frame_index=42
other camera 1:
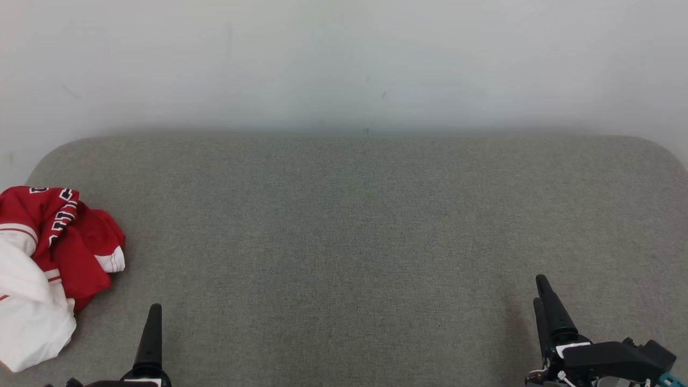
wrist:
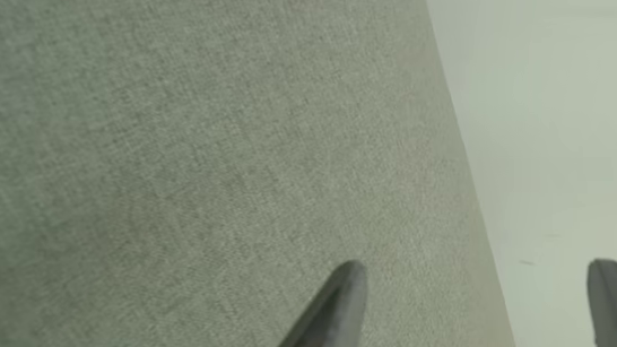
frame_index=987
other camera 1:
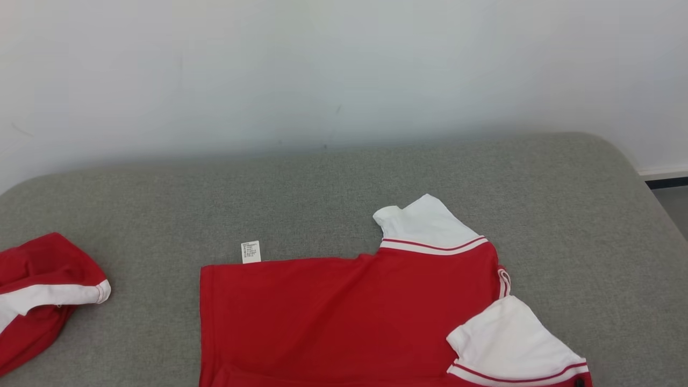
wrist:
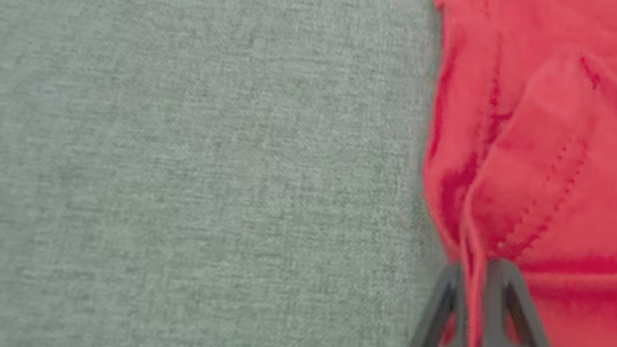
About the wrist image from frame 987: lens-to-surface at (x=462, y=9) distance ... 171mm.
